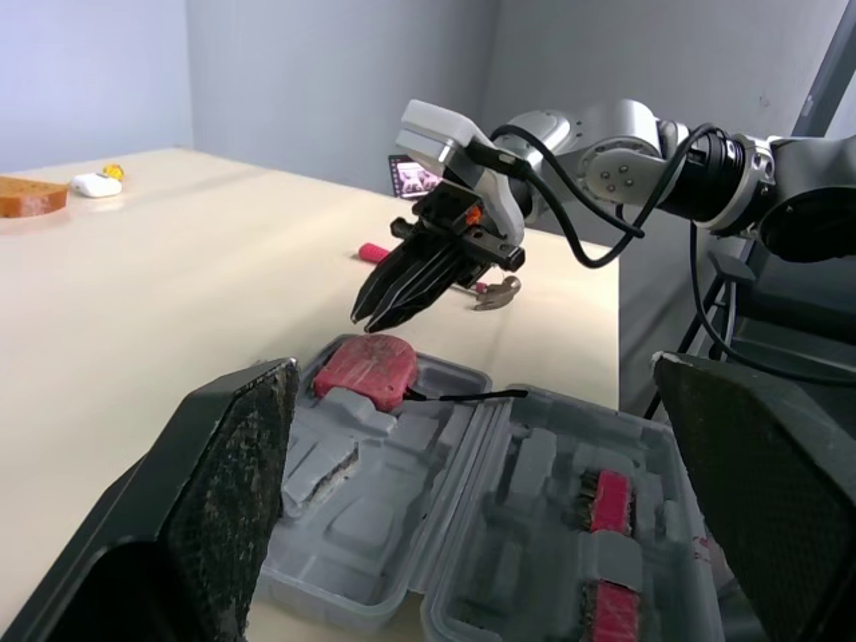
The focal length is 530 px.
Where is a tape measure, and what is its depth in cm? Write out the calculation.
Location: (364, 371)
Edges: (327, 360), (415, 380)
Size in pixels = √((415 − 327)² + (380 − 360)²) = 90 px
Physical size ≈ 5.9 cm
Depth = focal length × physical size ÷ size in pixels = 530 × 5.9 ÷ 90 = 34.7 cm
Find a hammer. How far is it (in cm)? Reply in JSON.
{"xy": [496, 290], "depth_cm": 51.4}
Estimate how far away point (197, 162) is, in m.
0.844
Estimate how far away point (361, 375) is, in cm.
33.7
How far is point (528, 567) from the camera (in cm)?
23.6
